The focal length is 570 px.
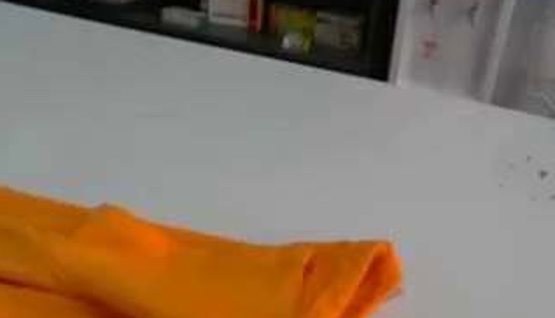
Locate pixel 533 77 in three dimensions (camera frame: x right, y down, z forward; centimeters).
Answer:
(84.9, -27.4, 183.5)

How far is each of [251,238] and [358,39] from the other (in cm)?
158.4

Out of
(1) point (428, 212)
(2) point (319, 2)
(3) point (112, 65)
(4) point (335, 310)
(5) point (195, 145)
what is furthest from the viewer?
(2) point (319, 2)

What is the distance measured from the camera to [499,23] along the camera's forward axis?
1488mm

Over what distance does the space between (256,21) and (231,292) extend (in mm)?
1758

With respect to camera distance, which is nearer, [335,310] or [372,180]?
[335,310]

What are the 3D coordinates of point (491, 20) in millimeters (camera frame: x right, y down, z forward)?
(572, -373, 1506)

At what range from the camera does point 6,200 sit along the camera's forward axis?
433 mm

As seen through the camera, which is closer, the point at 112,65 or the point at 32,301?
the point at 32,301

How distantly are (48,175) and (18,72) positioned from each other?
22.5 cm

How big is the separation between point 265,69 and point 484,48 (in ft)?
3.390

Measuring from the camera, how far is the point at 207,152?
1.709ft

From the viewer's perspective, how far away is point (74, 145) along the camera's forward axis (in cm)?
52.1

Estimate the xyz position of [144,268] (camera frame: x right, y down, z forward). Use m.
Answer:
(-0.081, 0.068, 0.365)

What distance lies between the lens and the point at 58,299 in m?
0.351

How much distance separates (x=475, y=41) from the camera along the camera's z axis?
1.550 m

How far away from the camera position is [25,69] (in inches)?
26.22

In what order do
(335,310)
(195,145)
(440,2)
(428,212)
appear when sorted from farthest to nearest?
(440,2) > (195,145) > (428,212) > (335,310)

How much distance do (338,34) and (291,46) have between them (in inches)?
7.19

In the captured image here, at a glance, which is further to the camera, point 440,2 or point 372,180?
point 440,2

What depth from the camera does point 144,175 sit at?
0.482 m

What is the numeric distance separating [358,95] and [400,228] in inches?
10.47

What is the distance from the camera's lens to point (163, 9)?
2038 mm
